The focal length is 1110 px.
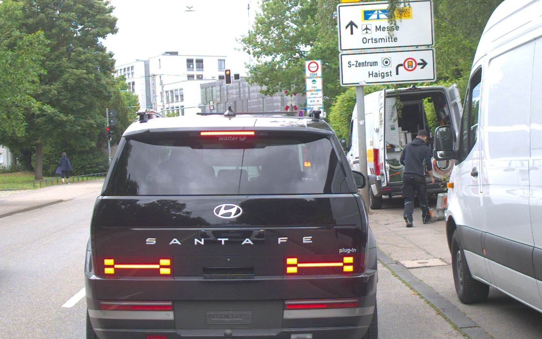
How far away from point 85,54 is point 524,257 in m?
52.7

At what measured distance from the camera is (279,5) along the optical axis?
61801 millimetres

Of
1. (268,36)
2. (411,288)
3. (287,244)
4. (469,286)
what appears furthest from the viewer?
(268,36)

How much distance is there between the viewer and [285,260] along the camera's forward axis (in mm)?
6433

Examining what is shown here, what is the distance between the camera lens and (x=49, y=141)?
61591 millimetres

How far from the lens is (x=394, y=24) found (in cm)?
2323

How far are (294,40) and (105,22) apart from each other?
11.1 meters

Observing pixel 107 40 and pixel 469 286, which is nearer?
pixel 469 286

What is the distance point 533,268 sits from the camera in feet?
24.5

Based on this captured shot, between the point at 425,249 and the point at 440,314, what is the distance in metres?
5.62

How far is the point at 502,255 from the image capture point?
8.39 metres

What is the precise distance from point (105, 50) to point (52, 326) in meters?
51.3

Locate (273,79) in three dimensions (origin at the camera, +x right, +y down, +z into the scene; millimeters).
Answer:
(127, -5199, 64282)

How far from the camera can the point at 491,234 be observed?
8.86 metres

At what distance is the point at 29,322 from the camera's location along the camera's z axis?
9691mm

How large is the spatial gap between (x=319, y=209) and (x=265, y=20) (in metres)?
57.0

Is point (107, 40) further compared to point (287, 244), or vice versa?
point (107, 40)

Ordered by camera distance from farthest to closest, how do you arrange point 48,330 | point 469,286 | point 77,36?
point 77,36, point 469,286, point 48,330

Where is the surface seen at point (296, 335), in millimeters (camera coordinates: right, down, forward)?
(148, 960, 6442)

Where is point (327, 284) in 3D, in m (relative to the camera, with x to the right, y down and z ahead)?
(0.33, 0.67, 6.49)

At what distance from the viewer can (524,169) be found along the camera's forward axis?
7534 millimetres

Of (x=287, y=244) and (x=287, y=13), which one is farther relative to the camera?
(x=287, y=13)

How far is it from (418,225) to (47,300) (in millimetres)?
9152
